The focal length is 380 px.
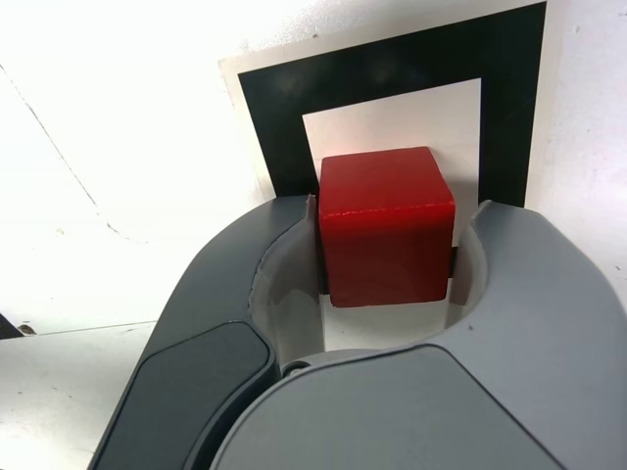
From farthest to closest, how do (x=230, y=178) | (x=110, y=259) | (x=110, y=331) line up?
(x=110, y=331)
(x=110, y=259)
(x=230, y=178)

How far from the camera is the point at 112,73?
0.131 metres

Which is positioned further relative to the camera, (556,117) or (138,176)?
(138,176)

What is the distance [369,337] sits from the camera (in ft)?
0.666

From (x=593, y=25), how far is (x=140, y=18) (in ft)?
0.462

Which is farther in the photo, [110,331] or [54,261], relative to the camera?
[110,331]

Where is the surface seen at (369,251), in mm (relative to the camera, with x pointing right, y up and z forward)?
(18, -5, 115)

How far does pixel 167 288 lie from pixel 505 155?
0.532 ft

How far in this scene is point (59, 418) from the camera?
0.895ft

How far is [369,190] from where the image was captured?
11.8 cm

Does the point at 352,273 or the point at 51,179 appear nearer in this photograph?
the point at 352,273

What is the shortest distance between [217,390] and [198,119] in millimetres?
104

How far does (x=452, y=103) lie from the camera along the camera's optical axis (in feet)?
0.432

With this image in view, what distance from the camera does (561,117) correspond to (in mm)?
132

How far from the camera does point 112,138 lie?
0.475ft

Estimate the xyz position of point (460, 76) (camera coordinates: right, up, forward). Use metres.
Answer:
(0.050, 0.053, 0.126)

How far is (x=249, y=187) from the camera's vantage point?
155mm

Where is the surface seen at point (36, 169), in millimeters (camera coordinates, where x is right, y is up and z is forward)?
(-111, 27, 154)

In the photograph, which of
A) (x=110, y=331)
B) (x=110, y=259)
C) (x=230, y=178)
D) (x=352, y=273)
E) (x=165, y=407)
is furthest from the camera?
(x=110, y=331)

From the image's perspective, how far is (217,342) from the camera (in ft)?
0.238

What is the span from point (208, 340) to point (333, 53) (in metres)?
0.098

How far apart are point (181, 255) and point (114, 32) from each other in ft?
0.304

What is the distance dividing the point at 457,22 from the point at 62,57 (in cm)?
13.0
